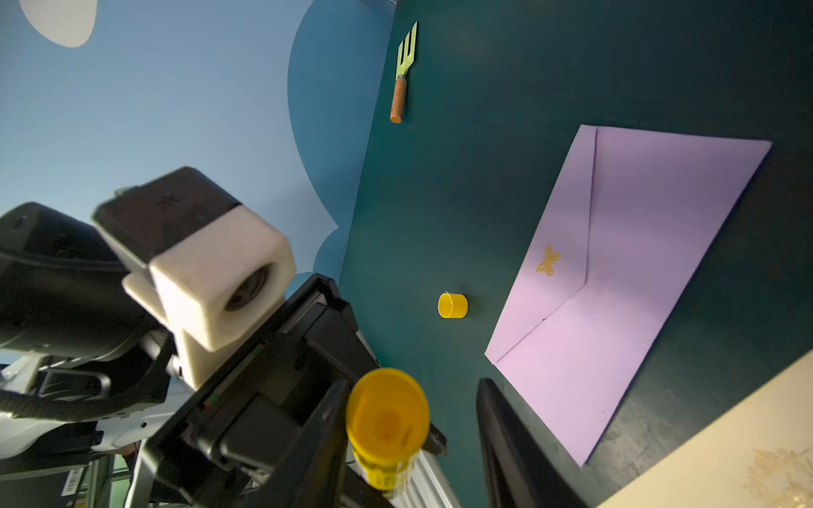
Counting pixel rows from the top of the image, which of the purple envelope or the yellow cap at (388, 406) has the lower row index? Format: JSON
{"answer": "the purple envelope"}
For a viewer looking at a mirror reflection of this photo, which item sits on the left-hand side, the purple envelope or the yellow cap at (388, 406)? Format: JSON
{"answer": "the purple envelope"}
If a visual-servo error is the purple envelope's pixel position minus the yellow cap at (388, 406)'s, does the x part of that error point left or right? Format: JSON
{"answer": "right"}
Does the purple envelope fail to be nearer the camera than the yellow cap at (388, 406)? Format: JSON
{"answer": "yes"}
